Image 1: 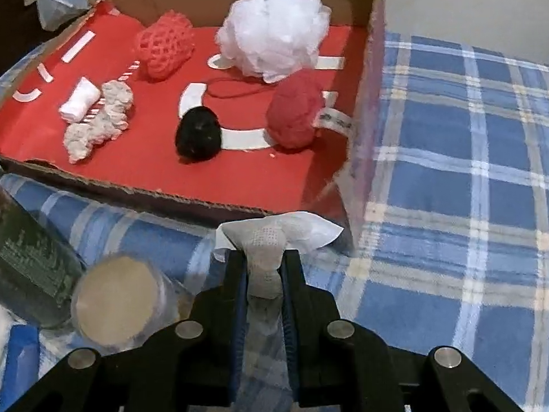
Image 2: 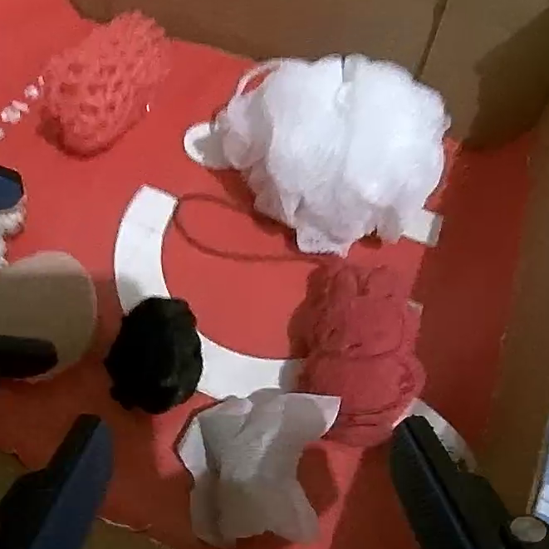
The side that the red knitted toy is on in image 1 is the left.
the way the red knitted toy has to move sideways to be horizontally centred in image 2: left.
